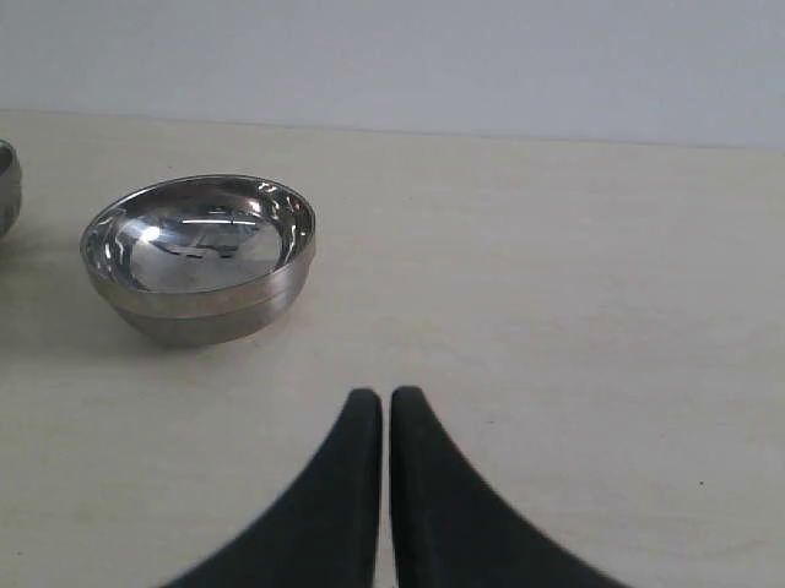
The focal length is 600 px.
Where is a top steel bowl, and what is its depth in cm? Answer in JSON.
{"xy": [200, 257], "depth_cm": 43.3}
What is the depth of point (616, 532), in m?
0.28
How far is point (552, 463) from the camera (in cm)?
30.9
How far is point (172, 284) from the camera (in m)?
0.41
